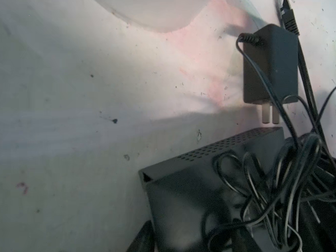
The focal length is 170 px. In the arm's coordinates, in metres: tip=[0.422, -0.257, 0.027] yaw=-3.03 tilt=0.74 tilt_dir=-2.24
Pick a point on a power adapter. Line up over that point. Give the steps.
Power adapter: at (269, 64)
Spot straight below the gripper: (190, 227)
Offset right in the image: about 0.057 m
Offset up in the image: about 0.091 m
Image right, in the arm's axes = (cos(yaw), sin(yaw)) = (cos(-3.03), sin(-3.03)) = (-0.994, -0.111)
Image up, in the arm's axes = (-sin(yaw), cos(yaw)) = (0.111, -0.994)
Move = offset right * image right + offset up * image up = 0.057 * (-0.994, -0.111) + 0.091 * (0.111, -0.994) = (-0.047, -0.097) m
Goal = tip + move = (0.422, -0.257) + (-0.047, -0.097) = (0.375, -0.354) m
Distance to move = sqrt((-0.047)^2 + (-0.097)^2) = 0.108 m
Lined up already (within 0.02 m)? 0.108 >= 0.02, so no
